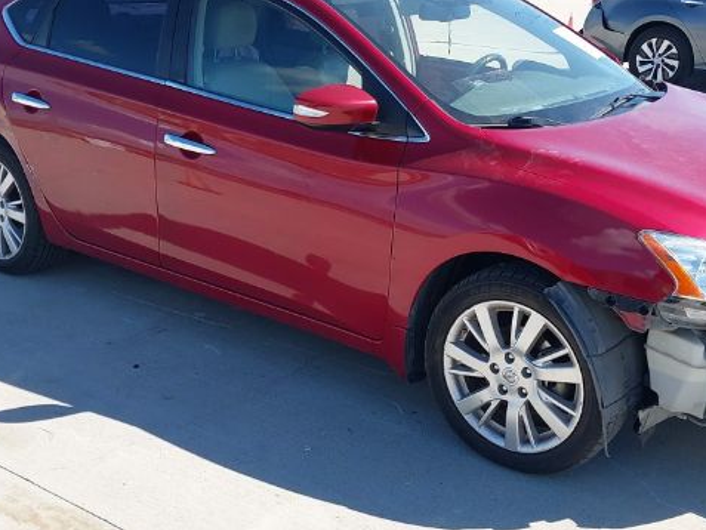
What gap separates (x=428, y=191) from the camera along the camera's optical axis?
354cm

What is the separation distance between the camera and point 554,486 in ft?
11.4

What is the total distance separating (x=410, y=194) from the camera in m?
3.58

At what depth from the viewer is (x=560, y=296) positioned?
3253 mm

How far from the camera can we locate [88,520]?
3.31 m

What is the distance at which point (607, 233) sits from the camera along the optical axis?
125 inches

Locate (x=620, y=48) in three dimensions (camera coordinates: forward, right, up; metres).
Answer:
(10.84, 2.92, 2.36)

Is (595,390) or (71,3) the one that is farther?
(71,3)

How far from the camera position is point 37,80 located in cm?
488

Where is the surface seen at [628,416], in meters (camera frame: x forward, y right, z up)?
(3.37, 0.92, -0.51)

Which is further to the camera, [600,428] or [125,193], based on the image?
[125,193]

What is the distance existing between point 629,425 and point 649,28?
7.81 metres

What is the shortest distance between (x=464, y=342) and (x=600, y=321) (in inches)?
21.5

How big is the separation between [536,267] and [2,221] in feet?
10.1

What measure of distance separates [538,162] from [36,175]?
2.65 meters

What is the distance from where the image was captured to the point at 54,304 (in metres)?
5.00

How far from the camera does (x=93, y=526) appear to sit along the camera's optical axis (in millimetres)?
3278

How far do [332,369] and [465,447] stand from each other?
0.84m

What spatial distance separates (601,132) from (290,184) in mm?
1195

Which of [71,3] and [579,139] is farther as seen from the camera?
[71,3]

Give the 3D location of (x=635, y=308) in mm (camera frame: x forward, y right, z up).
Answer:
(3138, 886, -137)
